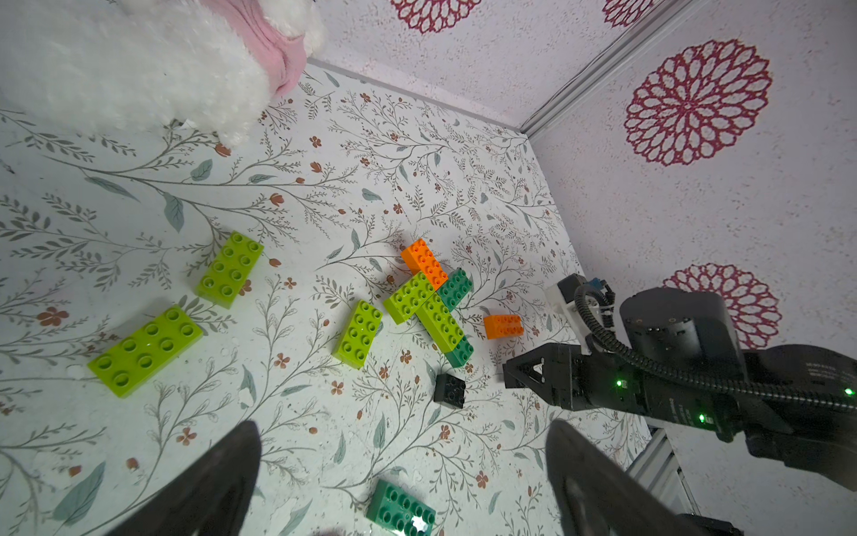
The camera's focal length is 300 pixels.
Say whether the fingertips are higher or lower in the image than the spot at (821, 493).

Higher

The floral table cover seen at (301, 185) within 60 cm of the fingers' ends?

Yes

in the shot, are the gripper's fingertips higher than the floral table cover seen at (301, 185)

No

